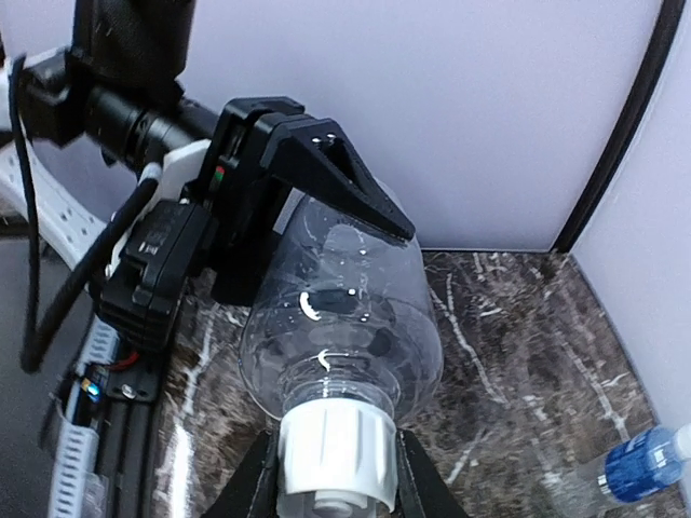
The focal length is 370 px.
As seen in the photo, which lies farther from the camera: the spot at pixel <146, 368> or the spot at pixel <388, 367>?
[A] the spot at pixel <146, 368>
[B] the spot at pixel <388, 367>
[A] the spot at pixel <146, 368>

Compute the depth of the spot at pixel <489, 24> in camera coordinates.
[A] 15.5 in
[B] 8.7 in
[A] 15.5 in

Give me the depth of the spot at pixel <391, 217>.
[A] 13.2 in
[B] 6.8 in
[B] 6.8 in

Say the depth of the spot at pixel <234, 242>.
[A] 7.1 in
[B] 15.1 in
[C] 32.2 in
[A] 7.1 in

What distance separates the spot at pixel <388, 367> from the spot at pixel <234, 242>?
[A] 2.3 in
[B] 4.2 in
[B] 4.2 in

